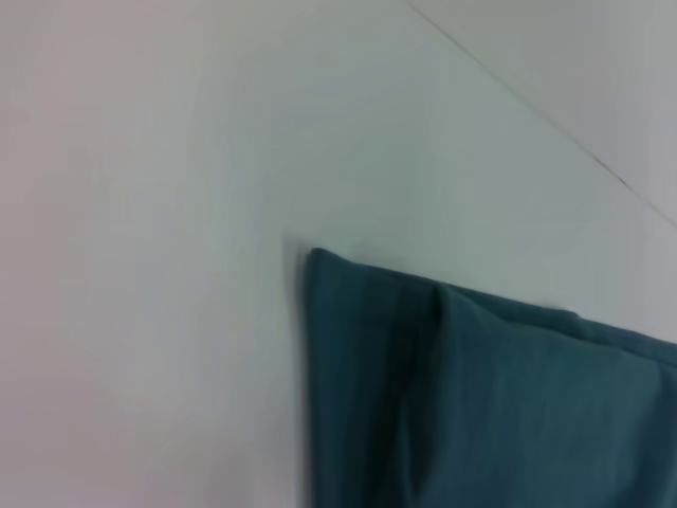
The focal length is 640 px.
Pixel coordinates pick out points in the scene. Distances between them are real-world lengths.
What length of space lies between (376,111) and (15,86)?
0.514 feet

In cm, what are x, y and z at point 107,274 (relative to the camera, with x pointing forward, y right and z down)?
(19.2, -6.7, 0.5)

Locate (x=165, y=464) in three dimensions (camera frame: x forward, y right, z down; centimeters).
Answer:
(18.7, -4.8, 5.9)

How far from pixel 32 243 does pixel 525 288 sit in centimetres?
24.0

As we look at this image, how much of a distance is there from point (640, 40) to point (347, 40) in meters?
0.383

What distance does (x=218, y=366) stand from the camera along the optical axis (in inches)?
8.16

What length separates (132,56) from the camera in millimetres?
220

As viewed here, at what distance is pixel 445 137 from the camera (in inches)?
12.92

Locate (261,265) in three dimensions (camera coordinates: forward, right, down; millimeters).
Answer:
(230, -25, 2)

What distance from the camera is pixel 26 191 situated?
18.4 cm

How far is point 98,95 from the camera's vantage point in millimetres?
208

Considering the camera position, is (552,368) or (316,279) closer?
(316,279)

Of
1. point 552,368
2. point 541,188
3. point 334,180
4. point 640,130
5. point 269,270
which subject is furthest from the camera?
point 640,130

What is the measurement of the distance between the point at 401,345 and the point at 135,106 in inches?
5.30

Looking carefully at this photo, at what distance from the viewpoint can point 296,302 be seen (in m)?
0.236

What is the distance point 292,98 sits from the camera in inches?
10.40

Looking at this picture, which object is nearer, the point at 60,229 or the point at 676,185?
the point at 60,229

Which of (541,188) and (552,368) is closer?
(552,368)

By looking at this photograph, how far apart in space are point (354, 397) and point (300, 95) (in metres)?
0.125

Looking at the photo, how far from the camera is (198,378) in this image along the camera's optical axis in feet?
0.661

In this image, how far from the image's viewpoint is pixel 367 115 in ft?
0.961

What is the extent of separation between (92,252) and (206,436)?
0.214ft

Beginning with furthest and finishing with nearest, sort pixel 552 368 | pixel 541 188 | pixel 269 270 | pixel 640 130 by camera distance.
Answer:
pixel 640 130, pixel 541 188, pixel 552 368, pixel 269 270
